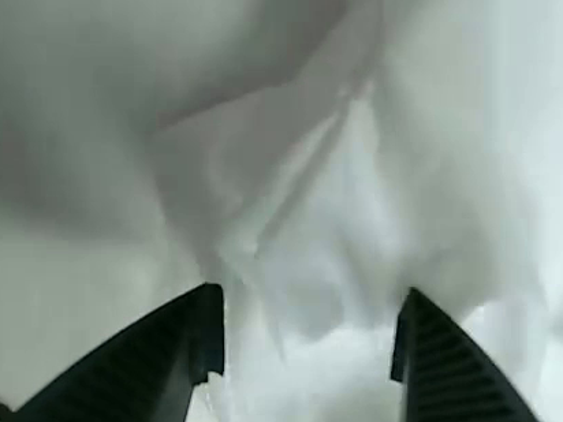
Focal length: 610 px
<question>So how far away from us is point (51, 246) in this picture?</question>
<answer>131 millimetres</answer>
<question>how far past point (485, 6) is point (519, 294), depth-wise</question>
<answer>24 millimetres</answer>
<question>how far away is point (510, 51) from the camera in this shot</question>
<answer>115 millimetres</answer>
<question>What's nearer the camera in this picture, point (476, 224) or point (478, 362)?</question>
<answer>point (478, 362)</answer>
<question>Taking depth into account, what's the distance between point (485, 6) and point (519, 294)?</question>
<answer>61 millimetres</answer>
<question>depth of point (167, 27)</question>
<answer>110 millimetres</answer>
